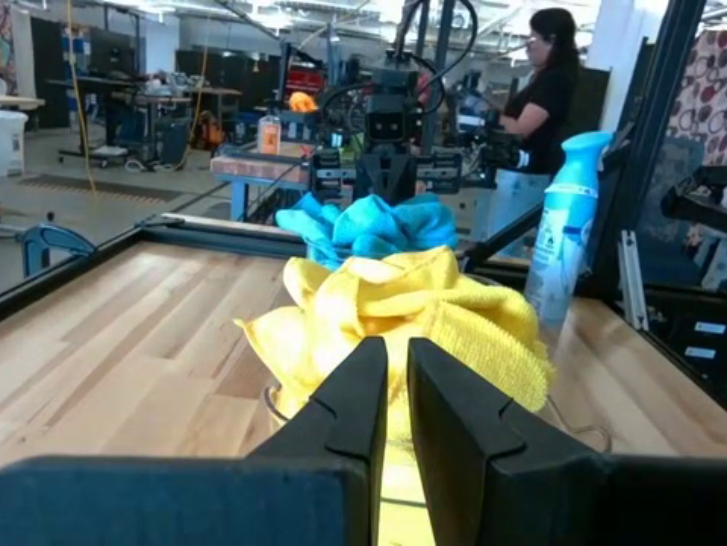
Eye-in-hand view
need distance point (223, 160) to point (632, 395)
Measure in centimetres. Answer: 171.1 cm
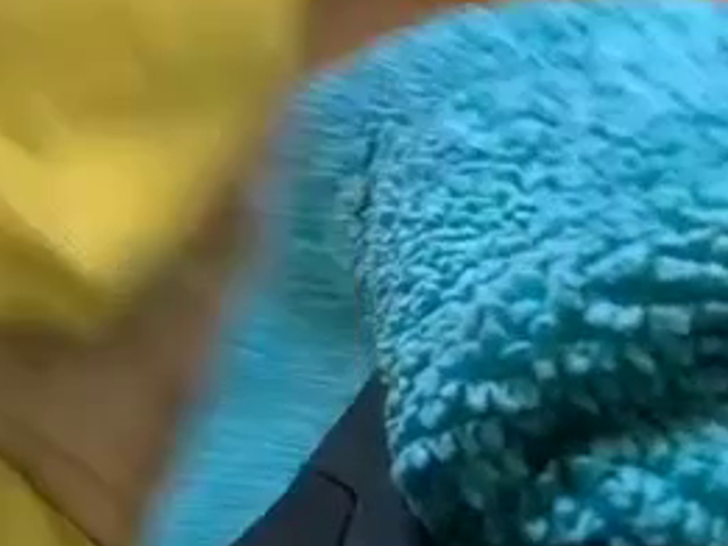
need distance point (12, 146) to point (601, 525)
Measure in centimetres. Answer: 24.1 cm
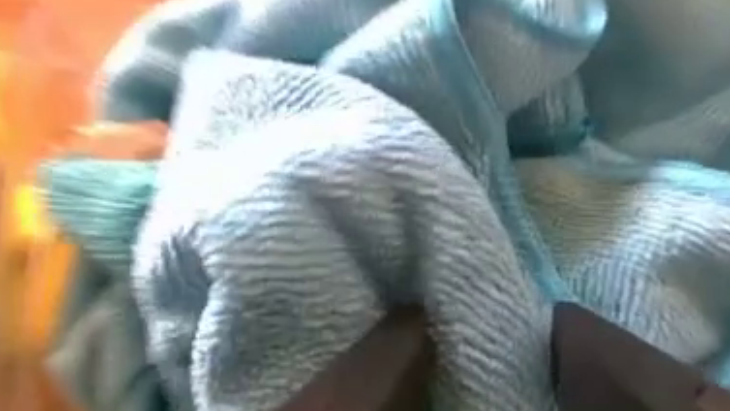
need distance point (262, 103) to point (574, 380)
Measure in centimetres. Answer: 7.0 cm
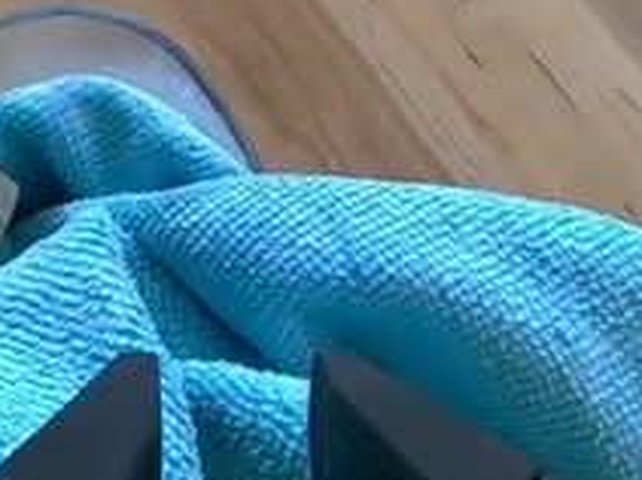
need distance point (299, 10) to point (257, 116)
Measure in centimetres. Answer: 3.3 cm
